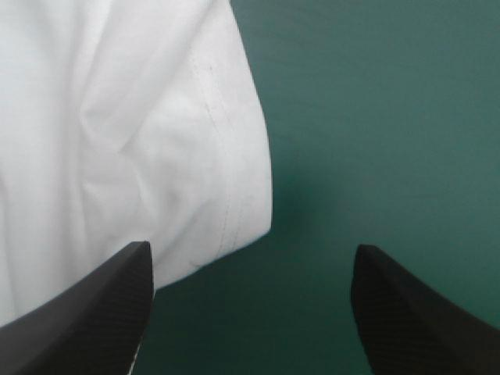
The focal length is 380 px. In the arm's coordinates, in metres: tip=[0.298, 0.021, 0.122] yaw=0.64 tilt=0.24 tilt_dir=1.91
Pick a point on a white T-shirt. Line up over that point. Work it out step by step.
White T-shirt: pixel (134, 138)
Spot straight below the gripper: (245, 231)
Error right in the picture ≈ -0.045 m
Error up in the picture ≈ 0.038 m
Picture right, in the arm's axes = (cos(yaw), sin(yaw)) = (cos(0.64), sin(0.64)) = (0.802, 0.597)
Picture up, in the arm's axes = (-sin(yaw), cos(yaw)) = (-0.597, 0.802)
Move = error right × picture right + error up × picture up = -0.045 × (0.802, 0.597) + 0.038 × (-0.597, 0.802) = (-0.059, 0.004) m
Goal = tip + move = (0.298, 0.021) + (-0.059, 0.004) = (0.239, 0.025) m
Distance to move = √((-0.059)² + 0.004²) = 0.059 m
Lined up before the move (within 0.02 m)? 0.059 ≥ 0.02, so no
